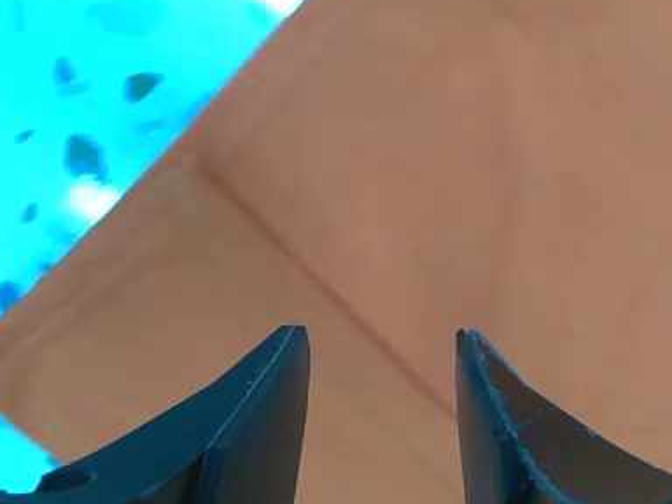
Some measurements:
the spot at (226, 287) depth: 25.0 centimetres.
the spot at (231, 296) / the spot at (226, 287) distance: 0.4 centimetres.
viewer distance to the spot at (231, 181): 24.4 centimetres.
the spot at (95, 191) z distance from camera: 24.6 centimetres.
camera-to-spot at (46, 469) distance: 26.1 centimetres.
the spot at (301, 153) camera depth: 24.2 centimetres.
